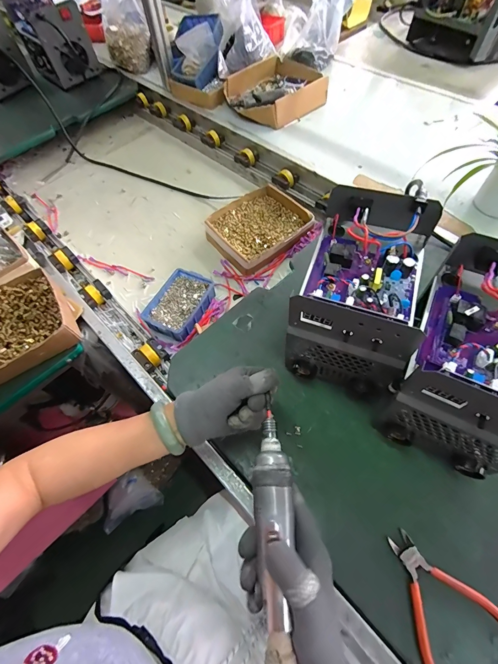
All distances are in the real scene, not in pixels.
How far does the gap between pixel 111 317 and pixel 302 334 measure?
437 millimetres

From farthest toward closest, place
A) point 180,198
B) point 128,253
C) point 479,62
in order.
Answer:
1. point 479,62
2. point 180,198
3. point 128,253

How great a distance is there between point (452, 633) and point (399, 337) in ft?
1.104

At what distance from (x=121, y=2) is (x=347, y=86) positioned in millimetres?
1022

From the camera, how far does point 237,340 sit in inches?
22.06

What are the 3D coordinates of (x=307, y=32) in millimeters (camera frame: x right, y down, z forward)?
(192, -978, 1027)

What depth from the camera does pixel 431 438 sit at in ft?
1.282

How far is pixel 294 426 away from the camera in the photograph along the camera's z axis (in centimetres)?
47.4

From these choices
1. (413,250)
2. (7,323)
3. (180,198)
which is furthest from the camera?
(180,198)

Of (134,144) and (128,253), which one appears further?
(134,144)

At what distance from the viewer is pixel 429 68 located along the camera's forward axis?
1014 mm

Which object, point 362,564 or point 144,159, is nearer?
point 362,564

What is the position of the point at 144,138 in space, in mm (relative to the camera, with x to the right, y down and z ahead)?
(-349, -647, 1053)

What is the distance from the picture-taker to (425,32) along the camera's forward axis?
106.5 cm

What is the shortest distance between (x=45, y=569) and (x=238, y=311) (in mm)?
1054

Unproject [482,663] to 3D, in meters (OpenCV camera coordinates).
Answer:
(0.252, 0.357, 0.339)

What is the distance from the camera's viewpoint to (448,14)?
0.988 meters

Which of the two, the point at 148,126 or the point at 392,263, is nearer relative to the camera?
the point at 392,263

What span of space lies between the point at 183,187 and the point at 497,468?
0.921 meters

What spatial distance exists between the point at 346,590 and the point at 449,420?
0.241m

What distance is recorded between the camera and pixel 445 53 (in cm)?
107.9

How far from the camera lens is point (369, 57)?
3.562ft

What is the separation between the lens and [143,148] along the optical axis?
3.385 feet
